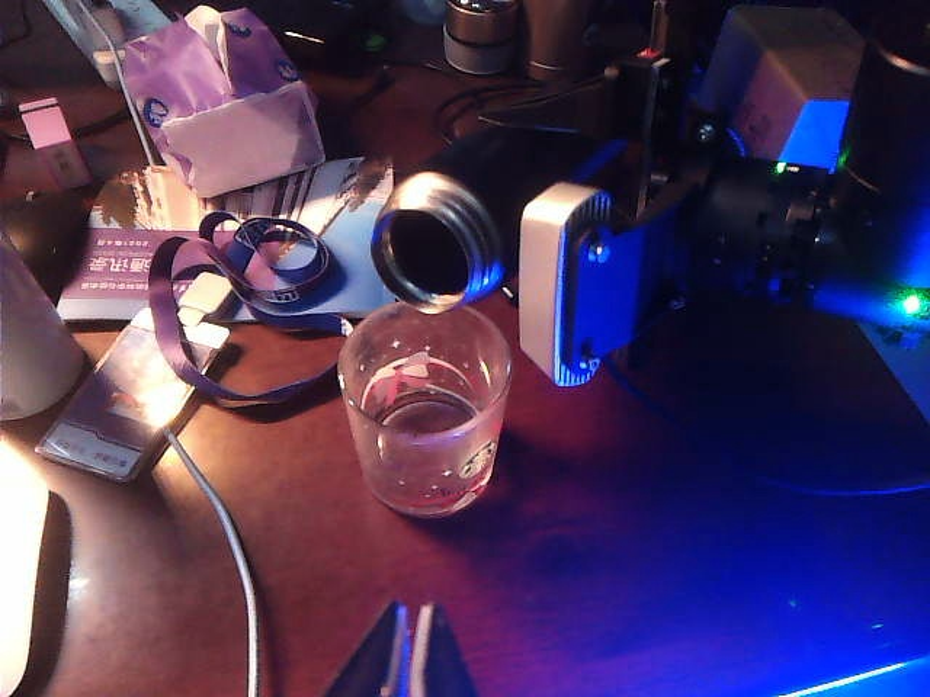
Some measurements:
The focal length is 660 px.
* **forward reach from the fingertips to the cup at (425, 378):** 242mm
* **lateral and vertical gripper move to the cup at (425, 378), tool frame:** 22mm to the left, 108mm down
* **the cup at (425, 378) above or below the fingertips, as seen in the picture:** above
